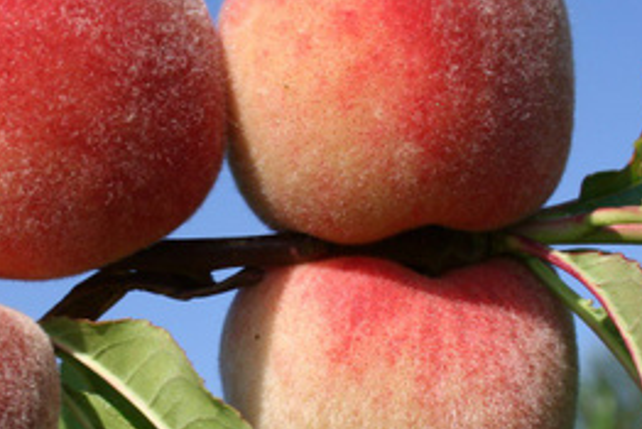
distance the brown branch at (251, 263) and the fruit cluster at (101, 163)
I need it in inches. Answer in JSON. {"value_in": 1.9}
Please work out how wide the brown branch at (251, 263) is. I need it in inches. Answer in JSON. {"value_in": 0.3}
